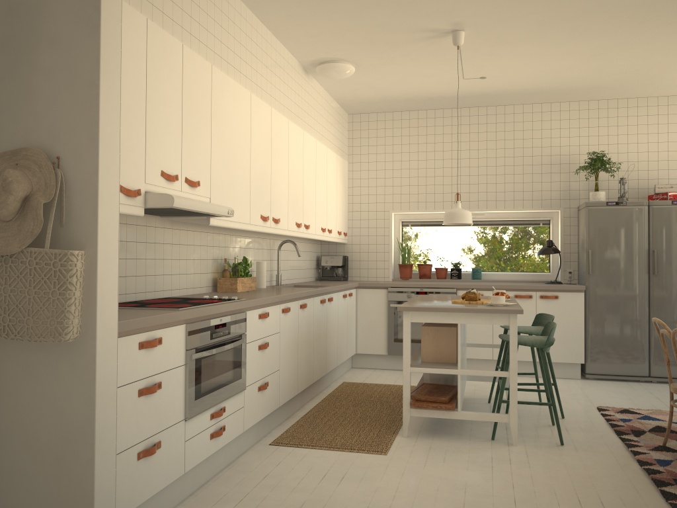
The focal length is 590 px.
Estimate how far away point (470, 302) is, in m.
4.228
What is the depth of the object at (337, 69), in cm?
523.4
